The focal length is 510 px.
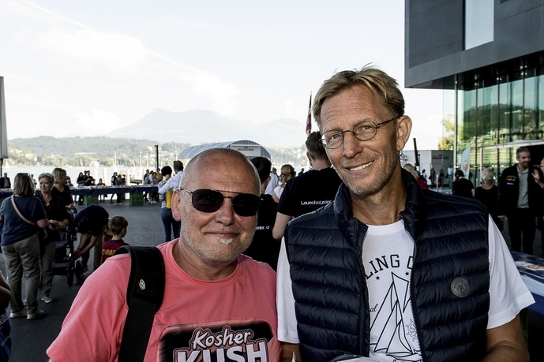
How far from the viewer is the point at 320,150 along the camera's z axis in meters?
5.02

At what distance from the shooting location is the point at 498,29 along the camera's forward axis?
25122mm

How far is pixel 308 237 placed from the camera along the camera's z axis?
1921 millimetres

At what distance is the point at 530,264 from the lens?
5248 mm

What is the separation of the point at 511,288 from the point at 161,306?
1.26 meters

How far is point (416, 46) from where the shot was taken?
31.0 m

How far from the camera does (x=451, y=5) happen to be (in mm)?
28873

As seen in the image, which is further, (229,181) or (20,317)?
(20,317)

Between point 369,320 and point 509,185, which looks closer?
point 369,320

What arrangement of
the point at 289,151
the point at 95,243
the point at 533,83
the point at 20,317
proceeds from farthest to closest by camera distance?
the point at 289,151, the point at 533,83, the point at 95,243, the point at 20,317

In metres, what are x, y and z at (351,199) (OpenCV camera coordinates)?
(0.31, 0.07, 1.95)

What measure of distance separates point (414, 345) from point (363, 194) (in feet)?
1.86

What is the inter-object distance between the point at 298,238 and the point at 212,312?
0.42m

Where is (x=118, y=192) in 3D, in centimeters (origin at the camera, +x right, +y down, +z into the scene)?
(-890, 72, 2991)

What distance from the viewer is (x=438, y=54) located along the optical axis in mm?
29618

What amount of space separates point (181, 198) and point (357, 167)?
70 cm

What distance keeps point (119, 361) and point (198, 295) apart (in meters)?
0.34

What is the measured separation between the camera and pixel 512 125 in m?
28.6

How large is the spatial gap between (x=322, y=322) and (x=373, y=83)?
902mm

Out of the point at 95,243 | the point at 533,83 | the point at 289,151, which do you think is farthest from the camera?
the point at 289,151

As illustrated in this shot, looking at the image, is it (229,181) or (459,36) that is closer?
(229,181)

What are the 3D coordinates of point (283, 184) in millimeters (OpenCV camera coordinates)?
(257, 97, 11444)

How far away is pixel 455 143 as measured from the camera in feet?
104
